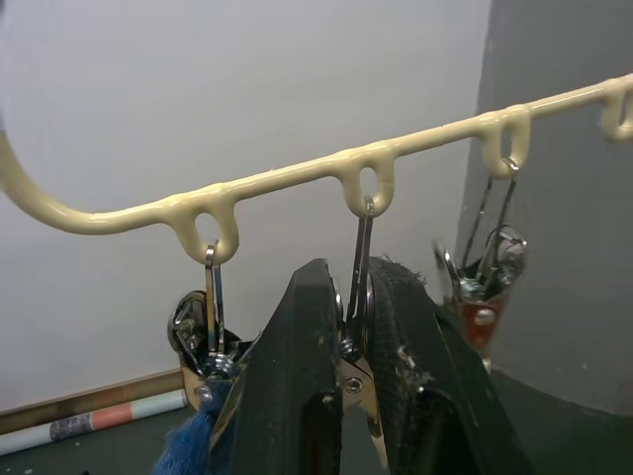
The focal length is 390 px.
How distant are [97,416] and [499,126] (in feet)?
3.70

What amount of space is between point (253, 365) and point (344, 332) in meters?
0.03

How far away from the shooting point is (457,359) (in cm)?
6.6

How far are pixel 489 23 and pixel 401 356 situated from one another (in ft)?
2.99

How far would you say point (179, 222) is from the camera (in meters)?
0.10

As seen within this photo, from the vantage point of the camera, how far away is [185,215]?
3.91 inches

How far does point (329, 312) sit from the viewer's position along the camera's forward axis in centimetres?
7.5

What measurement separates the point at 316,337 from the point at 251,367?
0.01 m

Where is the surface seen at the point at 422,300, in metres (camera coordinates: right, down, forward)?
(0.022, 0.013, 0.078)

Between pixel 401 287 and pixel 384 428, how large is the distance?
0.091 feet

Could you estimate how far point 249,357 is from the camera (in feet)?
0.22

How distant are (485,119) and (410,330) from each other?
2.92 inches

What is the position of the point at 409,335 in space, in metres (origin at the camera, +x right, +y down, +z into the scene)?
(0.016, 0.018, 0.067)

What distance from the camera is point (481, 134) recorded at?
11.3cm

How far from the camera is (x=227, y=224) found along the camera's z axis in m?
0.10

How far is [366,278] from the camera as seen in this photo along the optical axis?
0.09 m

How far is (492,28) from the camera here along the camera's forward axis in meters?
0.78

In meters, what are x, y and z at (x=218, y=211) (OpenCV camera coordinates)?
(-0.026, -0.006, 0.102)
